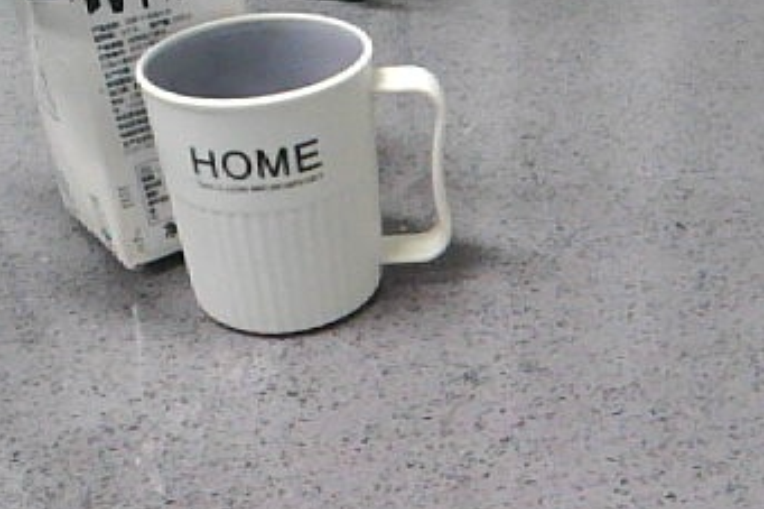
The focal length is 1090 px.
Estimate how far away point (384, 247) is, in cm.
42.2
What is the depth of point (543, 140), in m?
0.520
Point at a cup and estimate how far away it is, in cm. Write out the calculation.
Pixel: (267, 245)
Edge pixels: (270, 15), (349, 312)
Size in the image = √((349 − 270)² + (312 − 15)²) = 307 px
Actual size ≈ 11.1 cm
Distance = focal length × actual size ÷ size in the image = 1090 × 11.1 ÷ 307 = 39.4 cm
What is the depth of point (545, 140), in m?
0.520
